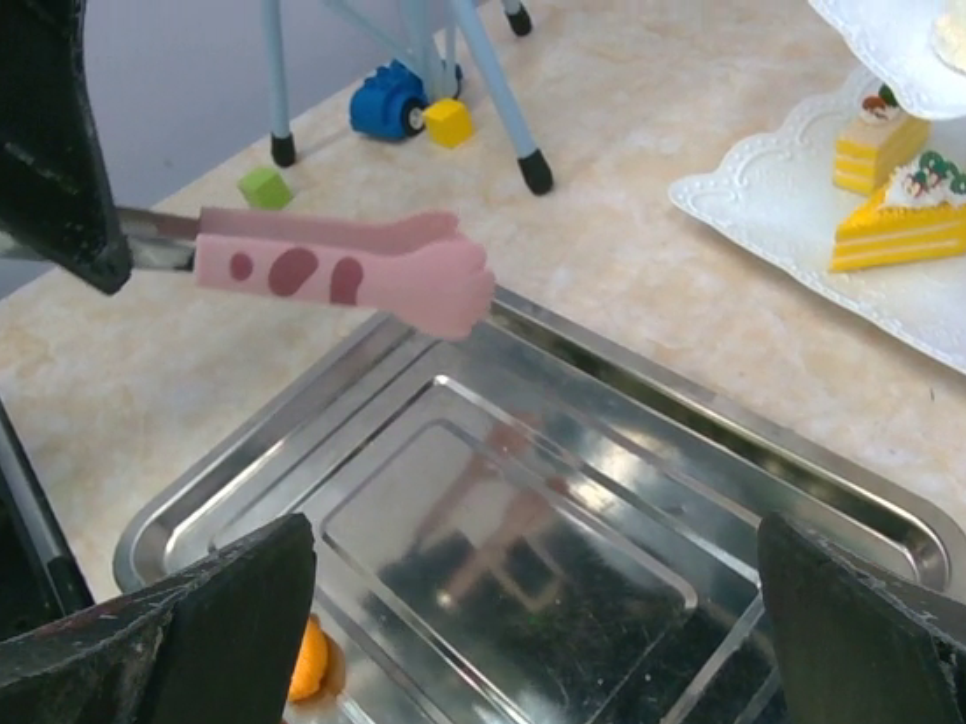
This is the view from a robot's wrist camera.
width (the small blue toy seen at (x=388, y=107)) = 0.06 m
viewer distance to the small blue toy seen at (x=388, y=107) = 0.59 m
